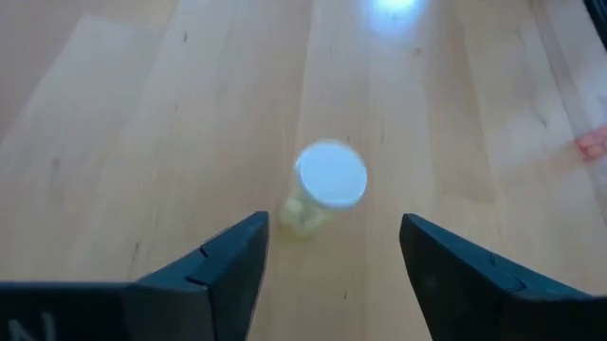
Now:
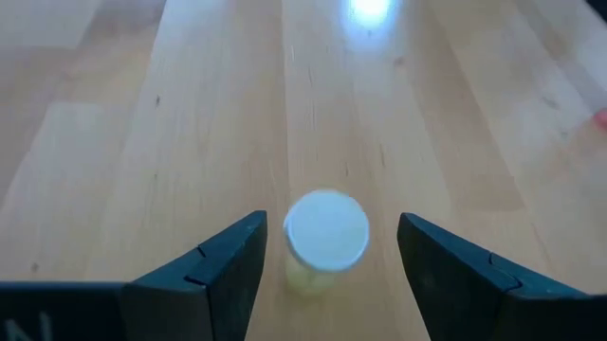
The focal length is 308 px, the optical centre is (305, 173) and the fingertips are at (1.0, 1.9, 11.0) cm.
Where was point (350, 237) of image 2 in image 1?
[351, 182]
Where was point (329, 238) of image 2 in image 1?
[333, 181]
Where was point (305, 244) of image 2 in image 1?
[313, 182]
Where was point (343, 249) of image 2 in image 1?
[343, 192]
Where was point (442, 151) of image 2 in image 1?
[437, 142]
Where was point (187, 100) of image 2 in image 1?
[212, 43]
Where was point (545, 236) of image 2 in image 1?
[506, 230]
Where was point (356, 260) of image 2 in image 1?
[352, 202]
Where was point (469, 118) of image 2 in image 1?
[467, 119]
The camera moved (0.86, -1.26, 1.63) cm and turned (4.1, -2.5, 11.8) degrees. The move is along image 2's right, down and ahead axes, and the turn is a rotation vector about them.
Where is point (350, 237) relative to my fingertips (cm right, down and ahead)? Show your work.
Same point in image 1: (351, 182)
Lens distortion: small
With the camera's turn undone = (351, 182) rotated by (-4.1, 2.5, -11.8) degrees = (368, 193)
Parallax in y = 193 − 237 = -44 px
Pixels from centre = 193 − 173 = 20 px
Depth = (focal length × move down − pixels from centre × move ahead) / parallax = (308 × (-1.26) − 20 × 1.63) / (-44) = (-388.08 − 32.6) / (-44) = -420.68 / (-44) = 9.6 cm
Right of the camera = (x − centre x) × depth / focal length = (350 − 305) × 9.6 / 308 = 1.4 cm
Down from the camera = (y − centre y) × depth / focal length = (237 − 173) × 9.6 / 308 = 2.0 cm
Offset = (right, down, depth) − fingertips = (1.4, 2.0, 9.6) − (1.0, 1.9, 11.0) = (0.4, 0.1, -1.4) cm
Is that point where the fingertips would close? yes
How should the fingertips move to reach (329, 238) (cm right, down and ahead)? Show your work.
Same point in image 1: (333, 181)
Lens distortion: small
With the camera's turn undone = (333, 181) rotated by (-4.1, 2.5, -11.8) degrees = (350, 196)
Parallax in y = 196 − 238 = -42 px
Pixels from centre = 196 − 173 = 23 px
Depth = (focal length × move down − pixels from centre × move ahead) / parallax = (308 × (-1.26) − 23 × 1.63) / (-42) = (-388.08 − 37.49) / (-42) = -425.57 / (-42) = 10.1 cm
Right of the camera = (x − centre x) × depth / focal length = (329 − 305) × 10.1 / 308 = 0.8 cm
Down from the camera = (y − centre y) × depth / focal length = (238 − 173) × 10.1 / 308 = 2.1 cm
Offset = (right, down, depth) − fingertips = (0.8, 2.1, 10.1) − (1.0, 1.9, 11.0) = (-0.2, 0.2, -0.9) cm
Is that point where the fingertips would close? yes
